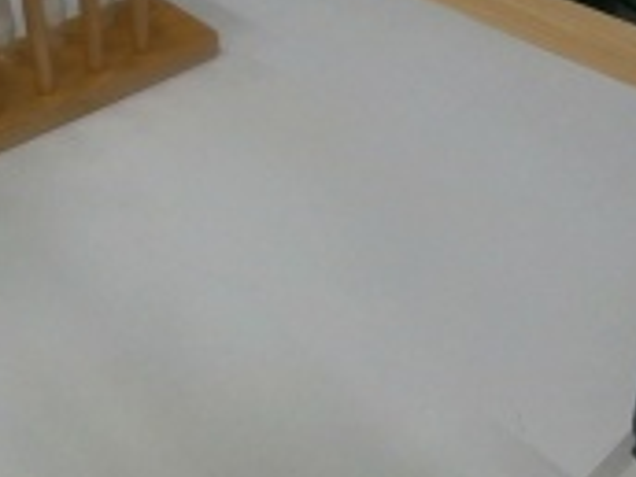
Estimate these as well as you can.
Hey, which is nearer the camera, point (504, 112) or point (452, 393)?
point (452, 393)

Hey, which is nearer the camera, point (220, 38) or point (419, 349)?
point (419, 349)

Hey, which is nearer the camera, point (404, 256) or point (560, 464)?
point (560, 464)

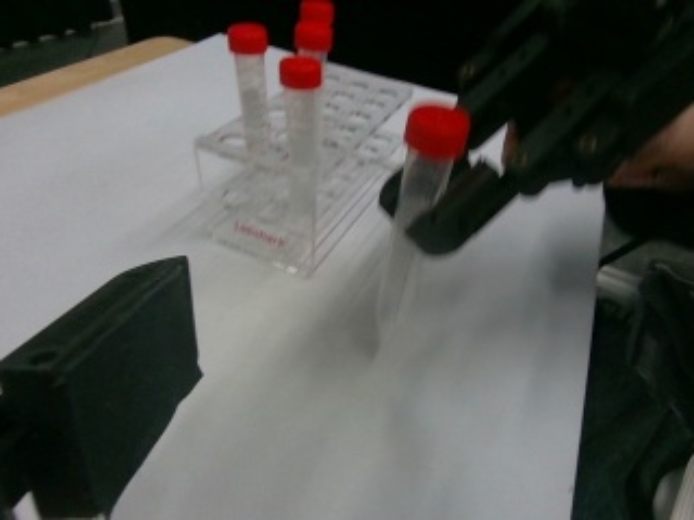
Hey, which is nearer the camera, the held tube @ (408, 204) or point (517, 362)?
the held tube @ (408, 204)

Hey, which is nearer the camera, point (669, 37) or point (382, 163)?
point (669, 37)

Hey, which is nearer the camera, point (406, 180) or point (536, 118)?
point (406, 180)

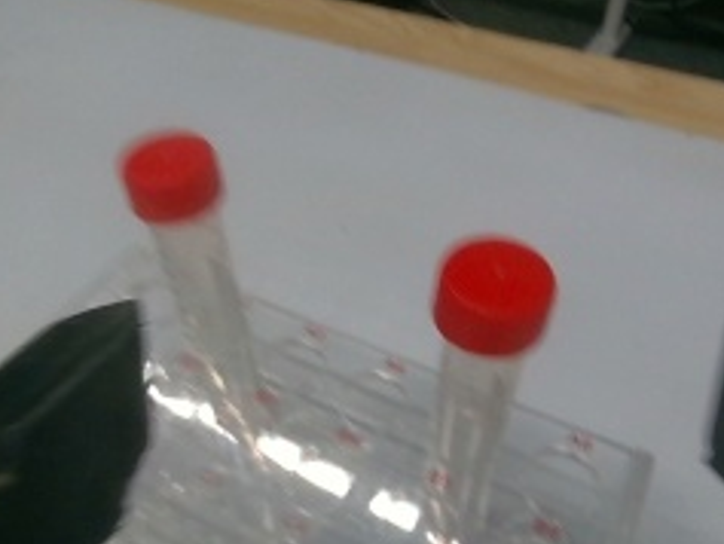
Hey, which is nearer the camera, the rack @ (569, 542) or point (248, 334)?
the rack @ (569, 542)

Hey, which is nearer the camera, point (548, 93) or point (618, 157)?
point (618, 157)

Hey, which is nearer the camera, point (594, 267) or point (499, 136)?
point (594, 267)

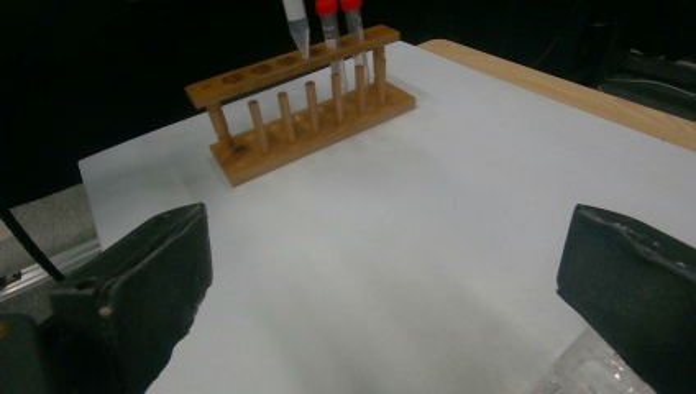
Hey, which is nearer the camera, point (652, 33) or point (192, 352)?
point (192, 352)

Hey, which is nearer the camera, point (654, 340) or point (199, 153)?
point (654, 340)

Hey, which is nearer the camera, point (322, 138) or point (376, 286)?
point (376, 286)

